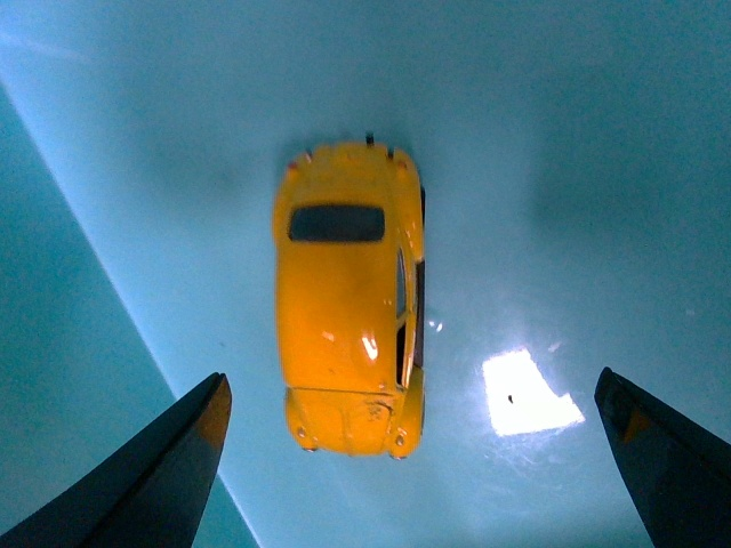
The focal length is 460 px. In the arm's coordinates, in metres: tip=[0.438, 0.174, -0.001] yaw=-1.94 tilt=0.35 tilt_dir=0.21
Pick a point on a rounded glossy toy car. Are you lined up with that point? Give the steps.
Rounded glossy toy car: pixel (348, 206)
Where the gripper would land: (414, 337)
Error right in the picture ~ -0.019 m
Error up in the picture ~ 0.036 m
Picture right, in the arm's axes = (cos(yaw), sin(yaw)) = (cos(-1.94), sin(-1.94)) = (-0.361, -0.933)
Picture up, in the arm's axes = (-sin(yaw), cos(yaw)) = (0.933, -0.361)
Move = error right * picture right + error up * picture up = -0.019 * (-0.361, -0.933) + 0.036 * (0.933, -0.361) = (0.040, 0.005) m
New position = tip + move = (0.438, 0.174) + (0.040, 0.005) = (0.478, 0.179) m
Distance to move = sqrt(0.040**2 + 0.005**2) = 0.040 m
Lined up (within 0.02 m)? 0.040 >= 0.02, so no
